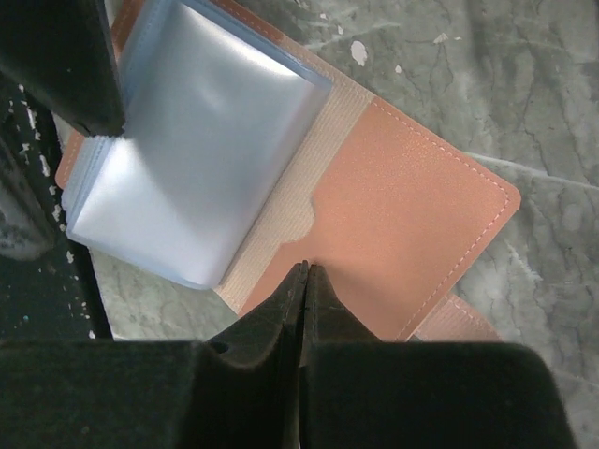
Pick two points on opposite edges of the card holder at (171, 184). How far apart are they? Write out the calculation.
Real span ~ 9.5 cm
Edges: (137, 265), (246, 27)
Span in the image = sqrt((246 - 137)**2 + (265 - 27)**2) = 262 px
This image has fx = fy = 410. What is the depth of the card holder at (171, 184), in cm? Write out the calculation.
Depth = focal length * real span / span in the image = 410 * 9.5 / 262 = 14.9 cm
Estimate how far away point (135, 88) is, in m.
0.134
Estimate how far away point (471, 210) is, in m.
0.149
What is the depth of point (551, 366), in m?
0.164
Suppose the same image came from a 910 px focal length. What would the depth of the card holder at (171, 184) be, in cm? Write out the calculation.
Depth = focal length * real span / span in the image = 910 * 9.5 / 262 = 33.0 cm
